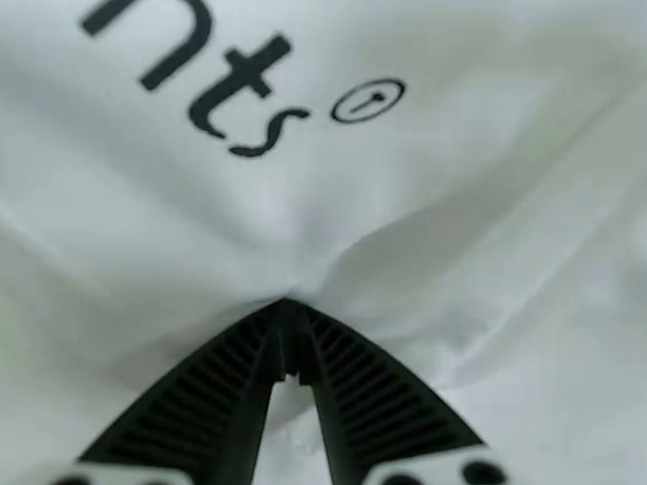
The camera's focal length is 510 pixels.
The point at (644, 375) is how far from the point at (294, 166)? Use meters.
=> about 0.108 metres
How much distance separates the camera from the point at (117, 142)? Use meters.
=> about 0.123 metres
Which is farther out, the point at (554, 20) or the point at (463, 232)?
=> the point at (463, 232)
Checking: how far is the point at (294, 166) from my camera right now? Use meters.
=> about 0.131 metres
